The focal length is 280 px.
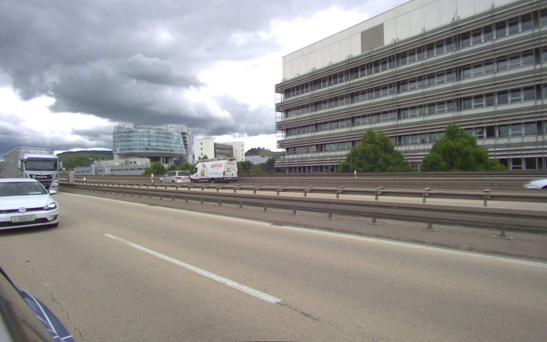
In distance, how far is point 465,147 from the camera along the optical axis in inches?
965

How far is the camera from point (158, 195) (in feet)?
56.3

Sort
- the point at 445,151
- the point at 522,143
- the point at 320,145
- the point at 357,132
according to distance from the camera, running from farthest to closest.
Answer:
the point at 320,145 > the point at 357,132 > the point at 522,143 > the point at 445,151

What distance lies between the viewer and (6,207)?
8359 mm

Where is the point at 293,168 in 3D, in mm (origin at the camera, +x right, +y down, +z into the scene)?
(5408, -375, 64276)

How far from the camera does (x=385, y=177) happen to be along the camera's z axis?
21.3m

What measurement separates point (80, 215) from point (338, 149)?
4928 centimetres

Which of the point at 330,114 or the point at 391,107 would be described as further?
the point at 330,114

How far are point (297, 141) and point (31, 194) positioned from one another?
55.7m

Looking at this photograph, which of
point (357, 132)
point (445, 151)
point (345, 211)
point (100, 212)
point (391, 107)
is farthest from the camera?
point (357, 132)

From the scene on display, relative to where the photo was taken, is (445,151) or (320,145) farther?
(320,145)

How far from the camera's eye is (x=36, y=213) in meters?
8.84

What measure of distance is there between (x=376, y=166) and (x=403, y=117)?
21243 millimetres

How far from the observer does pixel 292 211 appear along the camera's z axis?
9543 mm

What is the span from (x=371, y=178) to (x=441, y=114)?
1097 inches

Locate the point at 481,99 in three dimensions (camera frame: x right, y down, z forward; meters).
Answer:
(33.38, -10.85, 44.83)

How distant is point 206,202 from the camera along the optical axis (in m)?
13.4

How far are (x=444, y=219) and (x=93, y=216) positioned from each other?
11469 mm

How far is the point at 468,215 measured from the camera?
578 cm

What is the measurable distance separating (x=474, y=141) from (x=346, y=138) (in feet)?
89.2

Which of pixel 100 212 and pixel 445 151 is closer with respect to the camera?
pixel 100 212

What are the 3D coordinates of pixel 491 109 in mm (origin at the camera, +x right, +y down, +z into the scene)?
(29242, -7689, 37320)

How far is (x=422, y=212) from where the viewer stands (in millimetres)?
6356
